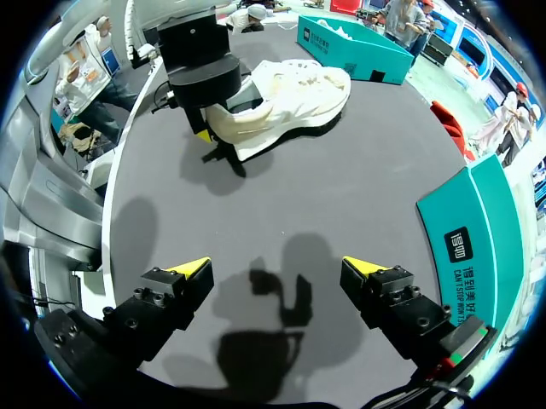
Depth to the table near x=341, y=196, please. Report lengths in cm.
The table near x=341, y=196 lies at roughly 28.1 cm from the camera.
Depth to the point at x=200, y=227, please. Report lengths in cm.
The point at x=200, y=227 lies at roughly 26.1 cm from the camera.
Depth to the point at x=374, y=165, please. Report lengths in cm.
The point at x=374, y=165 lies at roughly 30.6 cm from the camera.
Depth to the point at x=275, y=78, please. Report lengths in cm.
The point at x=275, y=78 lies at roughly 25.7 cm from the camera.
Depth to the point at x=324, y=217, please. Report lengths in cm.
The point at x=324, y=217 lies at roughly 26.7 cm from the camera.
